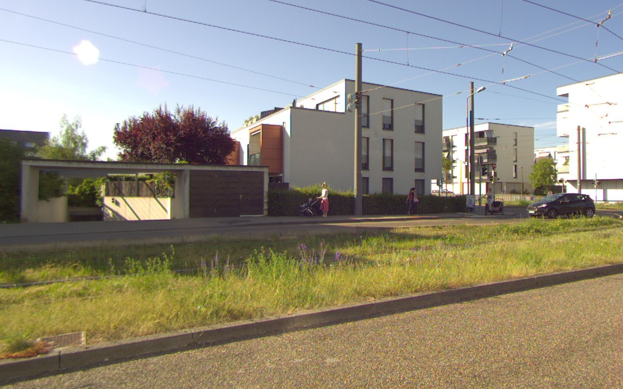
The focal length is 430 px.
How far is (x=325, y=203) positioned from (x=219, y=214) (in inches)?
220

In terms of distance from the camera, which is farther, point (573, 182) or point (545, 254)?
point (573, 182)

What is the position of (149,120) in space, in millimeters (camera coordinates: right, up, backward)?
(-11051, 4921, -30031)

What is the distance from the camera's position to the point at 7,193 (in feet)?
63.3

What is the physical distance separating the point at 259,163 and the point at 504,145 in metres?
61.8

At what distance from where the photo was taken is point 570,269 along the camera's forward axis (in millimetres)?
6728

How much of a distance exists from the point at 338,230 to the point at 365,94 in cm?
1878

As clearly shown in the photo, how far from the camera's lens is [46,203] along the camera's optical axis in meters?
25.8

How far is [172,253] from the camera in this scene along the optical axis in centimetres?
960

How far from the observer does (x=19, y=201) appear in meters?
18.8

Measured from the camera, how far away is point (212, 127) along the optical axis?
29292 mm

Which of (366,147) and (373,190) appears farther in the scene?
(366,147)

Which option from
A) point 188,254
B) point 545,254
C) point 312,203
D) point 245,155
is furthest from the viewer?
point 245,155

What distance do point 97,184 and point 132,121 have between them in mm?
8352

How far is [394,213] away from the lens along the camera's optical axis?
24.6m

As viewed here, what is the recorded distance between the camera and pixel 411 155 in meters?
33.0

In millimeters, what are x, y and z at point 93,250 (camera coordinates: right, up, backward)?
(-4953, -1211, -10131)

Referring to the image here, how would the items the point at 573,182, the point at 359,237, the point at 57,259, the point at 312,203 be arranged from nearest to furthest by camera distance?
the point at 57,259, the point at 359,237, the point at 312,203, the point at 573,182

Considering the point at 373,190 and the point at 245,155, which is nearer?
the point at 373,190

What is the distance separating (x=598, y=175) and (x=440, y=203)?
39595mm

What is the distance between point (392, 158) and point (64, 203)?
27299 millimetres

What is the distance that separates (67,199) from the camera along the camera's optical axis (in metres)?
38.2

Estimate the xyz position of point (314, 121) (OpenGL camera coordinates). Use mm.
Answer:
(210, 4711, -28831)
